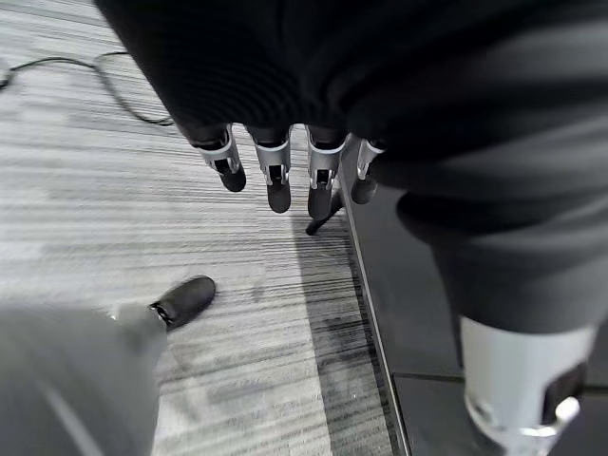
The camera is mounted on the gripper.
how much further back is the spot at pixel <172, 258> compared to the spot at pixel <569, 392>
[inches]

about 21.7 in

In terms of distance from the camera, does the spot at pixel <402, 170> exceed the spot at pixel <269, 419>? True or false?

false

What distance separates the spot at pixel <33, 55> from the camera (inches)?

about 25.0 in

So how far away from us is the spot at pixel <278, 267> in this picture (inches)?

about 28.1 in

